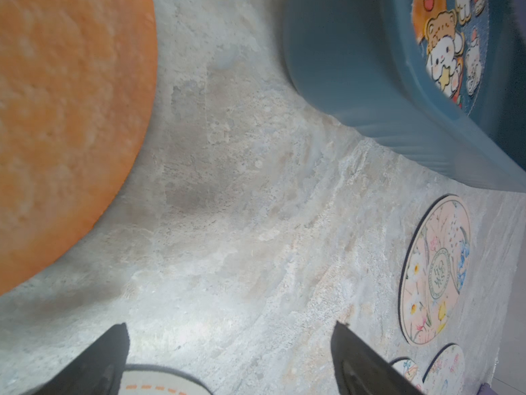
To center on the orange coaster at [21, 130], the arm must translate left.
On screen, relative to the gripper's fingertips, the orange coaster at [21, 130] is higher.
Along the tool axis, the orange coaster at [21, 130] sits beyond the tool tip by 2 centimeters.
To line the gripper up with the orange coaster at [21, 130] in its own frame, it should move 8 centimeters left and 7 centimeters up.
